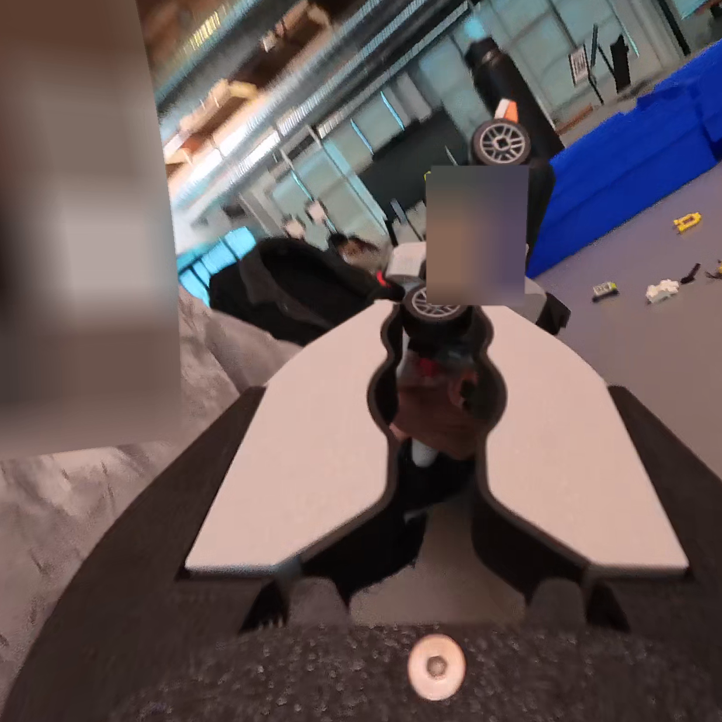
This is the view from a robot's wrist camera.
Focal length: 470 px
The point at (667, 578) lies at roughly 5.8 centimeters from the camera.
Along the camera's viewing axis, the point at (610, 623) is 5.9 centimeters out.
Depth comparison of the point at (378, 474) and the point at (708, 267): the farther is the point at (708, 267).
